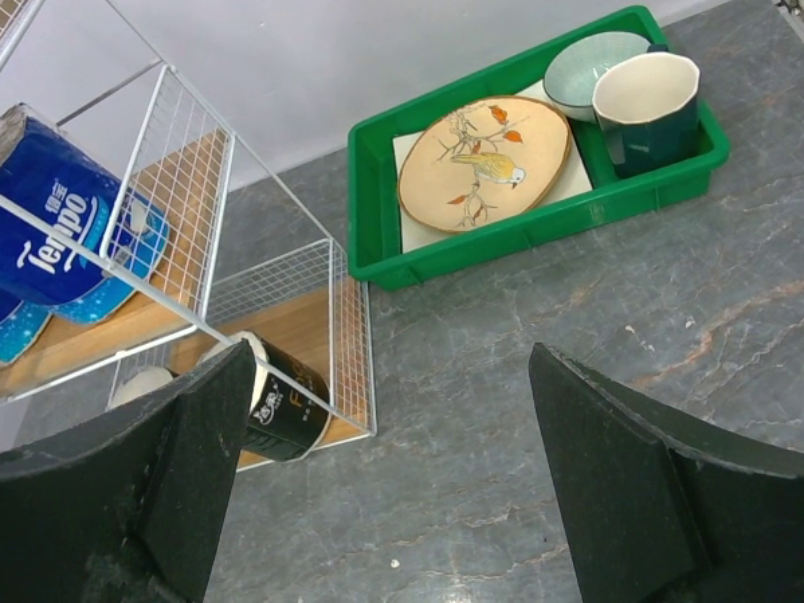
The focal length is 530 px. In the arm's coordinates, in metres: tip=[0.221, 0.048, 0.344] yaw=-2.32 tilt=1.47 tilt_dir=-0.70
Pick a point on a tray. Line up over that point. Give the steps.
Tray: at (673, 180)
Going straight down, the gripper lands at: (591, 528)
Gap right in the image ~ 0.132 m
Gap up in the image ~ 0.258 m
Image right, in the arm's axes = (cos(yaw), sin(yaw)) = (cos(-2.32), sin(-2.32)) = (-0.681, -0.732)
Image up, in the arm's axes = (-sin(yaw), cos(yaw)) = (0.732, -0.681)
Move = gap right * image right + gap up * image up = 0.132 * (-0.681, -0.732) + 0.258 * (0.732, -0.681) = (0.099, -0.272) m
Target = tip + move = (0.221, 0.048) + (0.099, -0.272) = (0.320, -0.224) m
Distance to move = sqrt(0.099**2 + (-0.272)**2) = 0.289 m
Lined up to begin with (within 0.02 m)? 0.289 >= 0.02, so no
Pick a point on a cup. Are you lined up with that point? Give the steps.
Cup: at (646, 98)
Going straight down, the gripper lands at: (591, 528)
Gap right in the image ~ 0.130 m
Gap up in the image ~ 0.315 m
Image right, in the arm's axes = (cos(yaw), sin(yaw)) = (cos(-2.32), sin(-2.32)) = (-0.681, -0.732)
Image up, in the arm's axes = (-sin(yaw), cos(yaw)) = (0.732, -0.681)
Move = gap right * image right + gap up * image up = 0.130 * (-0.681, -0.732) + 0.315 * (0.732, -0.681) = (0.142, -0.310) m
Target = tip + move = (0.221, 0.048) + (0.142, -0.310) = (0.363, -0.262) m
Distance to move = sqrt(0.142**2 + (-0.310)**2) = 0.341 m
Lined up (within 0.02 m)? 0.341 >= 0.02, so no
